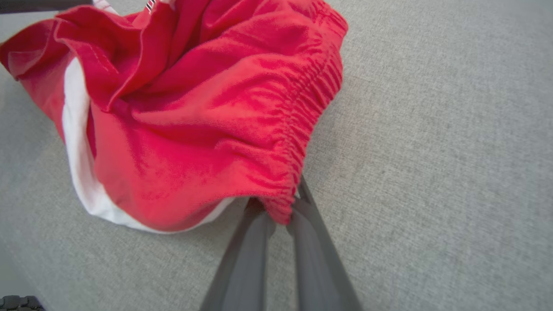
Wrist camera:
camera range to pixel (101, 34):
11.7 cm
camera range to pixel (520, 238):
9.9 cm
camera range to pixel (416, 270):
9.8 cm
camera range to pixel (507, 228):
10.1 cm
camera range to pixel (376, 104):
13.9 cm
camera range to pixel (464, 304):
9.0 cm
